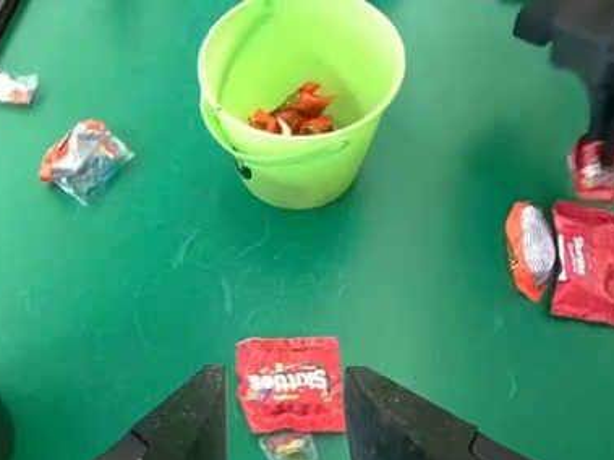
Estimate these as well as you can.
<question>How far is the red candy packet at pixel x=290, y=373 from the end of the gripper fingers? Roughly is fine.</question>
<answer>approx. 288 millimeters</answer>
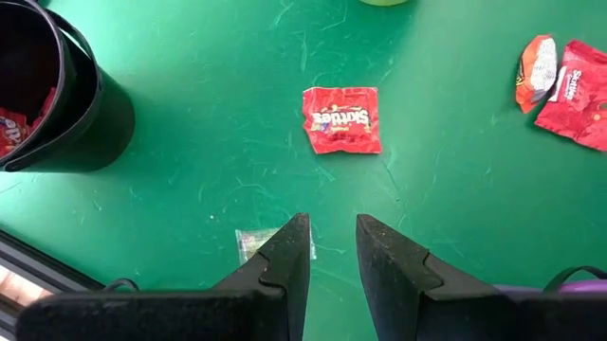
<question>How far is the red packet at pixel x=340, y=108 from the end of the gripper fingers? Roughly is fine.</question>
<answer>approx. 227 millimeters</answer>
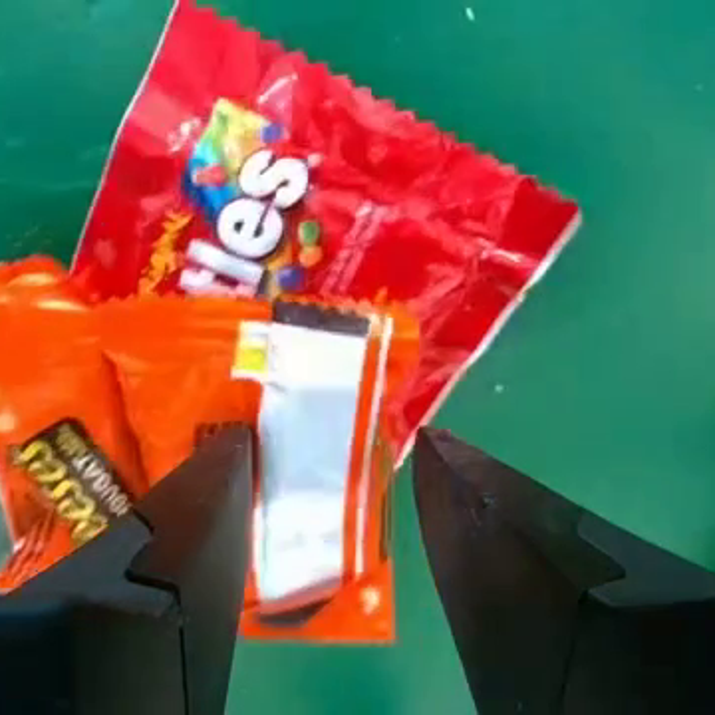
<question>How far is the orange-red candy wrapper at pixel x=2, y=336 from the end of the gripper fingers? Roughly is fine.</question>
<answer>approx. 62 millimeters</answer>
